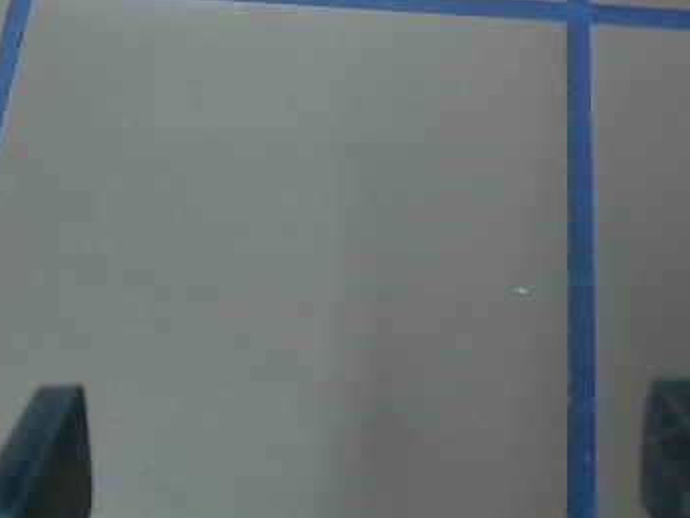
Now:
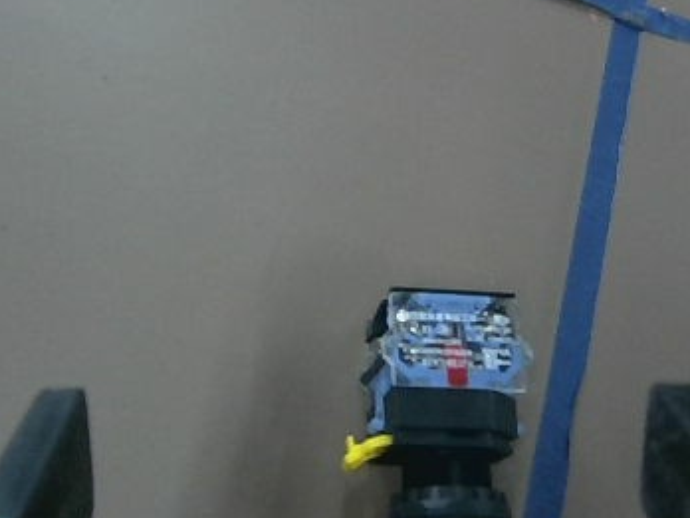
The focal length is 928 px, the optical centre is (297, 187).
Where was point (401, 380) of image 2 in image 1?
out of view
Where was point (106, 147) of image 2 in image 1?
out of view
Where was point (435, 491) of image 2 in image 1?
out of view
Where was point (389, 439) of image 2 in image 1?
out of view
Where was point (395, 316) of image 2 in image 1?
out of view
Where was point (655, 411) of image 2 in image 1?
on the gripper
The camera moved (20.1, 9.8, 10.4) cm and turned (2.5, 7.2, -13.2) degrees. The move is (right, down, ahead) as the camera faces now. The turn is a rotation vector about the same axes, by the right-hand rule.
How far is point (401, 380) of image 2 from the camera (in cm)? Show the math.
In image 1: out of view, so can't triangulate
Depth ≈ 21.9 cm
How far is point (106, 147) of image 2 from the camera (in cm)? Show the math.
In image 1: out of view, so can't triangulate
Depth ≈ 26.1 cm
